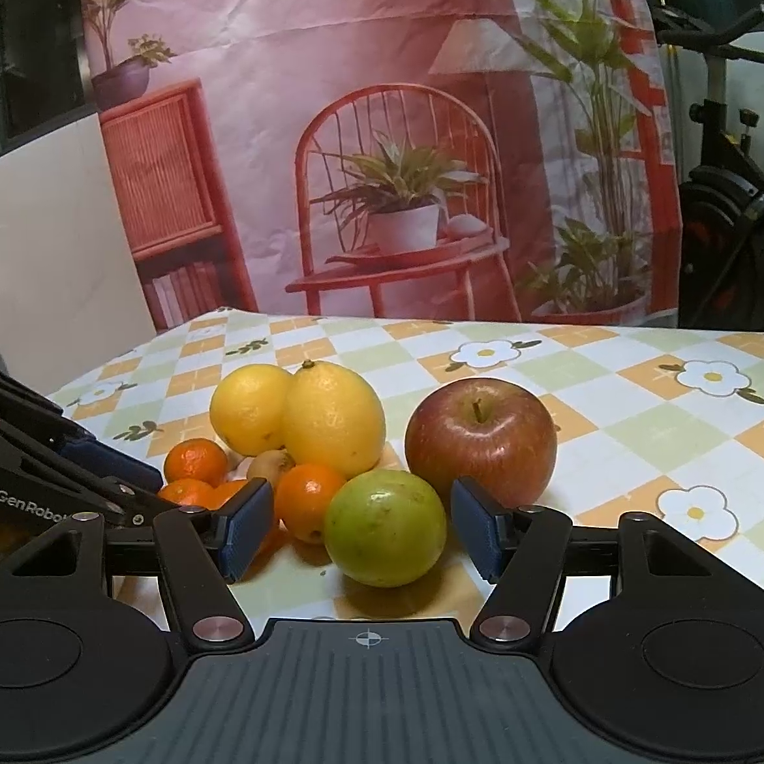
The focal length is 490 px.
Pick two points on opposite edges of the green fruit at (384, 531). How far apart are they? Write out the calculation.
Real span: about 4.5 cm
Endpoints: (384, 468), (384, 588)
Apparent span = 588 - 468 = 120 px
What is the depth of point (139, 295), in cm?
112.3
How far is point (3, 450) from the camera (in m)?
0.131
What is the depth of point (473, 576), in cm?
17.9
